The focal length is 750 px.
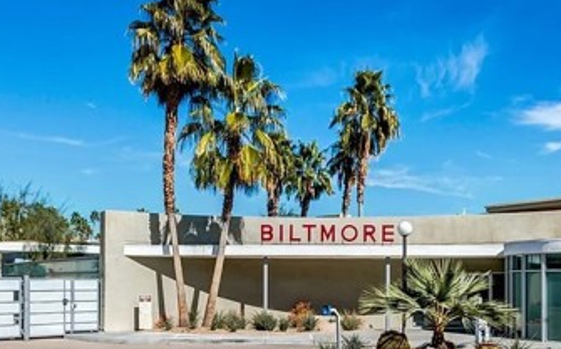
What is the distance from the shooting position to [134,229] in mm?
27040

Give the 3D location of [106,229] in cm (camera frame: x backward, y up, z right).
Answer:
(-2628, -193, -611)

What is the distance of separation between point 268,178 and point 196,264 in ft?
15.4

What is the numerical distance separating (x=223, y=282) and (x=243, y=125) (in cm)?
655

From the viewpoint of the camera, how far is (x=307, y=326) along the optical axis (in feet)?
86.1

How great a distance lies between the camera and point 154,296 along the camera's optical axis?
27341mm

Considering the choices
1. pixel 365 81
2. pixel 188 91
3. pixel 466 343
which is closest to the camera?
pixel 466 343

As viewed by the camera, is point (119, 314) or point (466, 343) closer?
point (466, 343)

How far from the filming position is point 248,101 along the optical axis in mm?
26520

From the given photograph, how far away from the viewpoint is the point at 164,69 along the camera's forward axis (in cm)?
2499

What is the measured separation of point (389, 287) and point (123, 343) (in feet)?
33.5

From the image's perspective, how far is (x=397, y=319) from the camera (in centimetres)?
2880

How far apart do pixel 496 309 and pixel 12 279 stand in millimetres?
16605

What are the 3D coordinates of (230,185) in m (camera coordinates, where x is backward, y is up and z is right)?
(-25.95, -0.39, -1.74)

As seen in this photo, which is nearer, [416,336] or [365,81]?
[416,336]

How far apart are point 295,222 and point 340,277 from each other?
9.48 ft

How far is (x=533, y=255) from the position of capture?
76.9 ft

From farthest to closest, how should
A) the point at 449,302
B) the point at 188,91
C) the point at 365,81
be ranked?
the point at 365,81
the point at 188,91
the point at 449,302

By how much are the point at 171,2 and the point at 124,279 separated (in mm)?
9791

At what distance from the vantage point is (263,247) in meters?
27.6

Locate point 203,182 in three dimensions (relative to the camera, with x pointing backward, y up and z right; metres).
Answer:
(-26.64, -0.28, -2.73)

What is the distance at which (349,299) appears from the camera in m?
29.0
